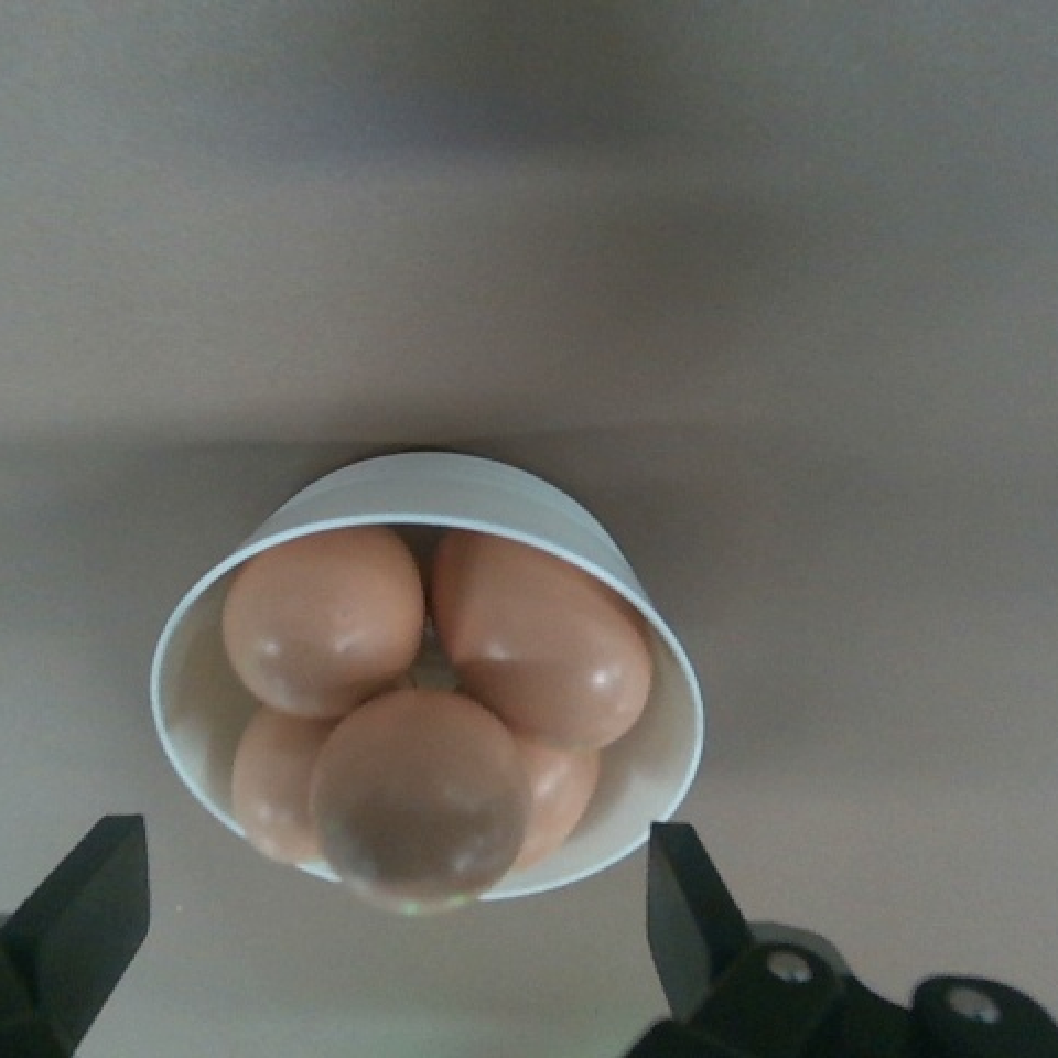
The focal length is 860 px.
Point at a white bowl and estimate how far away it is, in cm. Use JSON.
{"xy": [444, 490], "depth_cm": 17.7}
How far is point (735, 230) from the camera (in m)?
0.168
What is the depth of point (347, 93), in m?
0.158
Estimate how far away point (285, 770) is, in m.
0.197
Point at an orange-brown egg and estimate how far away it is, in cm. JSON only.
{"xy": [419, 792], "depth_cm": 16.4}
